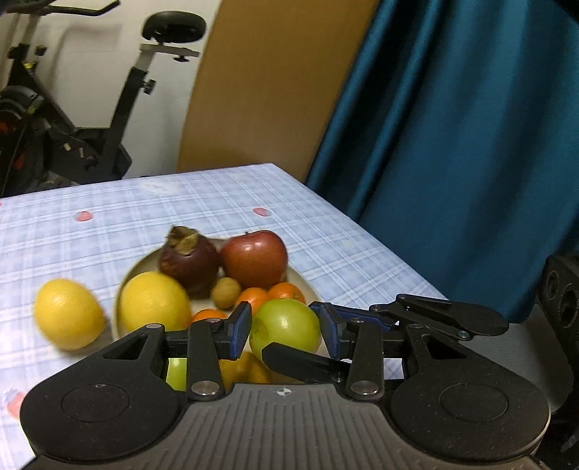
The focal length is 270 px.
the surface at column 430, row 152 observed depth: 41.6 centimetres.
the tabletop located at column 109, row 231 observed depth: 27.1 centimetres.
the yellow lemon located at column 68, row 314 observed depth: 13.8 centimetres.
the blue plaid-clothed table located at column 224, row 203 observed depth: 40.0 centimetres.
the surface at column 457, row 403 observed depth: 4.8 centimetres.
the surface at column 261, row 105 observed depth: 53.2 centimetres.
